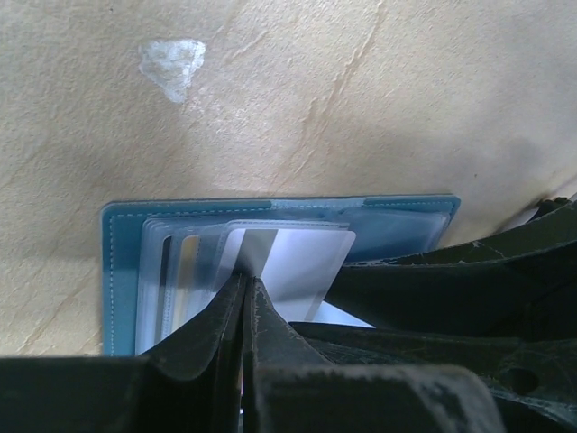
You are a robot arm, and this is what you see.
how far apart pixel (x=301, y=145) and pixel (x=262, y=115)
(a) 2.0 centimetres
(b) 6.0 centimetres
(c) 3.5 centimetres
(a)
If I'm looking through this camera, how far away is pixel (x=301, y=145)?
(a) 28.0 centimetres
(b) 13.4 centimetres
(b)
Range to pixel (x=251, y=289)?
(a) 12.6 centimetres
(b) 7.7 centimetres
(a)
For this image, determine the depth of pixel (x=262, y=115).
(a) 12.0 centimetres
(b) 7.0 centimetres
(a)
Pixel (x=477, y=262) — depth?
(a) 15.1 centimetres
(b) 6.9 centimetres
(a)
